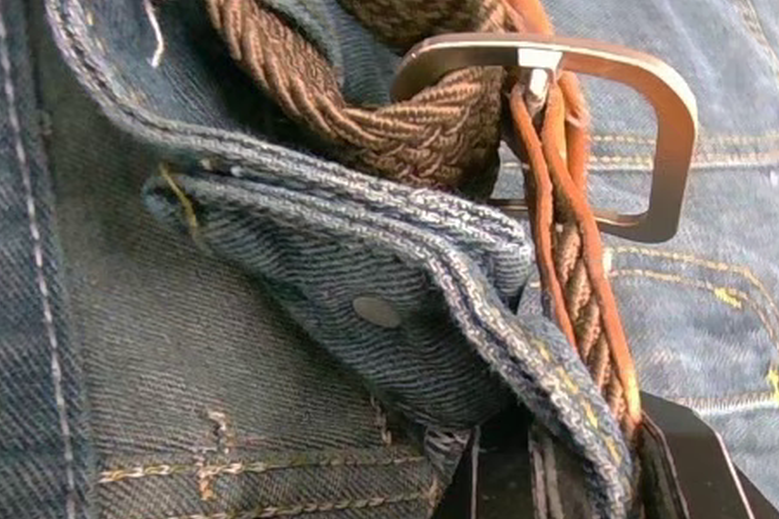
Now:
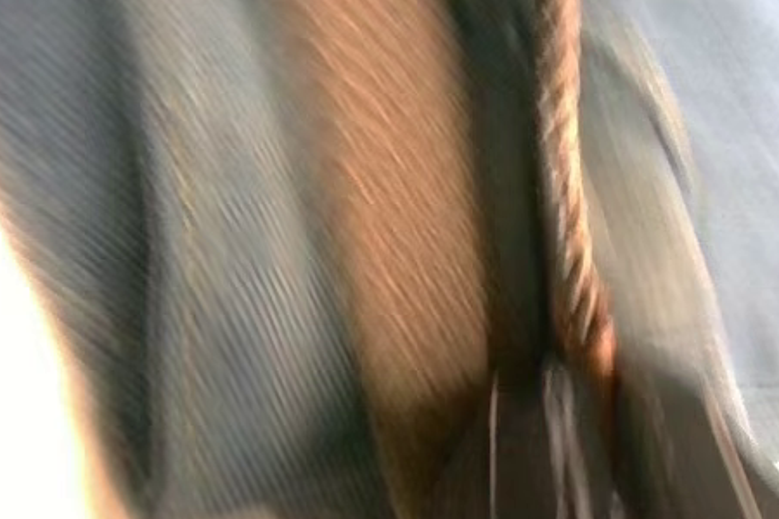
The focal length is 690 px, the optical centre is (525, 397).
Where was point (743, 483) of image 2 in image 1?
moved
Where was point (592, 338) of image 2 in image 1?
moved
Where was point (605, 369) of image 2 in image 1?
moved
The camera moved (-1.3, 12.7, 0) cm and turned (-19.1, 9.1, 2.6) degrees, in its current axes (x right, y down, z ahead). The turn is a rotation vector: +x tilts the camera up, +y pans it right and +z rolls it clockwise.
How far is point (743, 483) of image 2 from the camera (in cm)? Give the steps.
Match in image 1: it moved, so can't triangulate
Depth ≈ 6.7 cm
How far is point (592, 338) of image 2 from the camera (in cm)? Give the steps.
Match in image 1: it moved, so can't triangulate
Depth ≈ 8.3 cm
